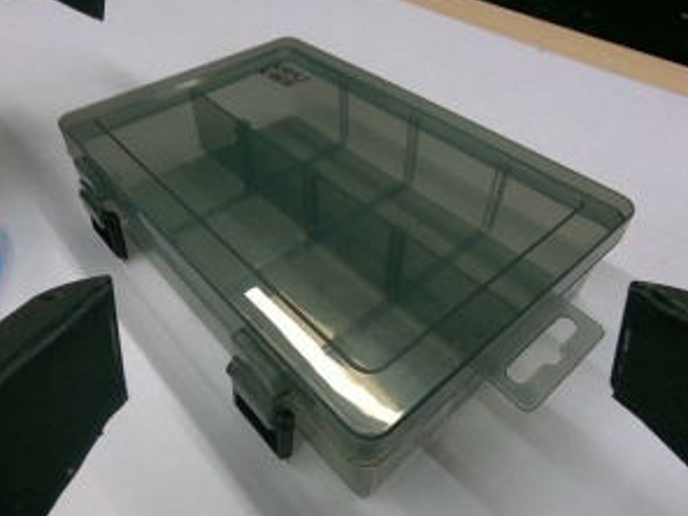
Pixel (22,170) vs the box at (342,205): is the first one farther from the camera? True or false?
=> true
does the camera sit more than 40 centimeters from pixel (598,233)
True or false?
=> false
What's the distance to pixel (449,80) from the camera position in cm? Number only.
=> 34.4
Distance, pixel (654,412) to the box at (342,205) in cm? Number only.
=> 13.3
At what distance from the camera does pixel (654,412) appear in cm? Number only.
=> 8.5
